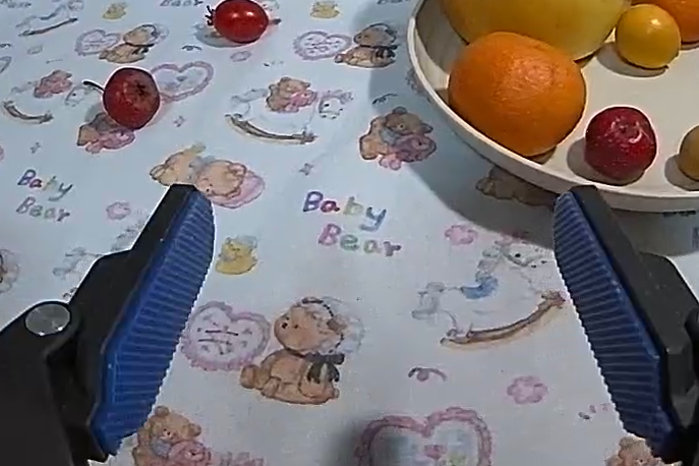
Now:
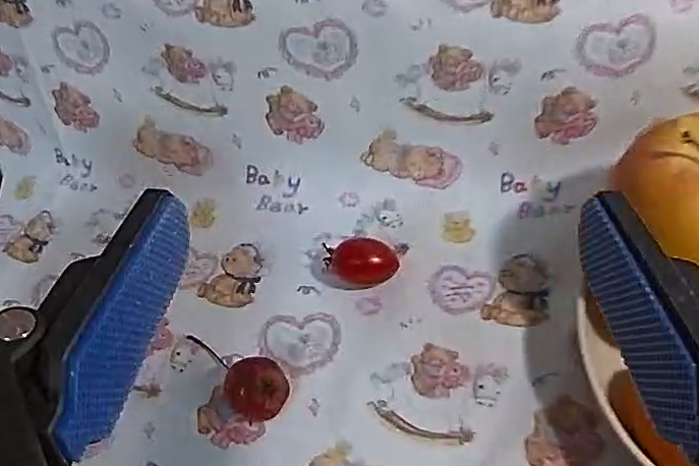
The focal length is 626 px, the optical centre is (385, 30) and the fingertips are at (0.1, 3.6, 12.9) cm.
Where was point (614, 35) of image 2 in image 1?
out of view
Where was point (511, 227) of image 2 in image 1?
[371, 9]
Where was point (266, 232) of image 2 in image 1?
[164, 18]
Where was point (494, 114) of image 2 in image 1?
out of view
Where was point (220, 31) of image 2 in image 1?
out of view
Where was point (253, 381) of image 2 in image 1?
[126, 84]
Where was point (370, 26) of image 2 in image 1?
out of view
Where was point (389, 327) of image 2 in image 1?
[254, 67]
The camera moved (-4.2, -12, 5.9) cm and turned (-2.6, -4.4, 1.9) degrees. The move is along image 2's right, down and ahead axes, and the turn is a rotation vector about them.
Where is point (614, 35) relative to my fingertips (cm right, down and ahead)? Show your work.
Same point in image 1: out of view, so can't triangulate
Estimated depth ≈ 25.6 cm
Right of the camera ≈ 9.8 cm
Down from the camera ≈ 0.2 cm
Offset = (right, down, depth) - fingertips = (9.8, 0.2, 25.6) - (0.1, 3.6, 12.9) = (9.7, -3.4, 12.7) cm
Between the fingers? no
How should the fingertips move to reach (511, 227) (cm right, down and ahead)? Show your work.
Same point in image 1: (371, 9)
Lens distortion: small
With the camera's turn undone = (371, 9) rotated by (2.6, 4.4, -1.9) degrees = (418, -20)
Disparity in y = -20 - 227 = -247 px
Pixels from centre = -20 - 30 = -50 px
Depth = (focal length * move down - pixels from centre * move ahead) / disparity = (626 * (-12) - (-50) * 5.9) / (-247) = (-7512 - (-295)) / (-247) = -7217 / (-247) = 29.2 cm
Right of the camera ≈ 6.2 cm
Down from the camera ≈ 9.7 cm
Offset = (right, down, depth) - fingertips = (6.2, 9.7, 29.2) - (0.1, 3.6, 12.9) = (6.1, 6.1, 16.3) cm
Between the fingers? no
